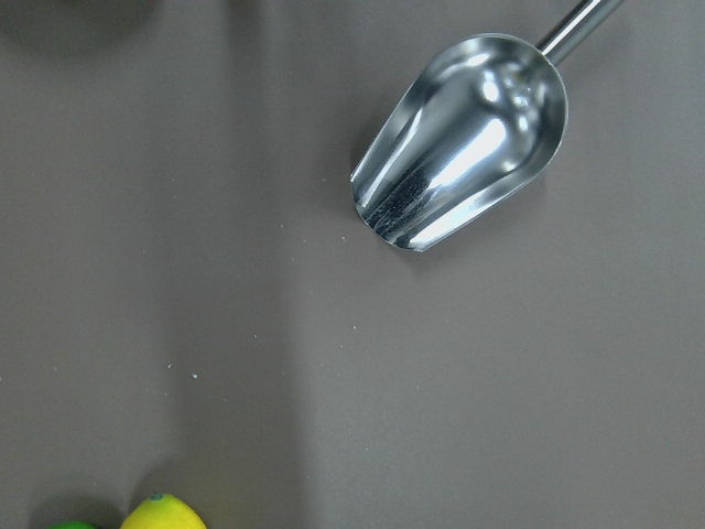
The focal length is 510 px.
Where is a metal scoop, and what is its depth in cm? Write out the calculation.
Position in the image: (474, 131)
Opposite edges: (431, 62), (551, 158)
Size in pixels = sqrt((551 - 431)^2 + (158 - 62)^2) = 154 px
Actual size ≈ 9.7 cm
Distance = focal length * actual size / size in pixels = 510 * 9.7 / 154 = 32.1 cm
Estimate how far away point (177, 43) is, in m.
0.357
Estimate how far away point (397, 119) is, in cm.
33.3
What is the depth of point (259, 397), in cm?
36.4
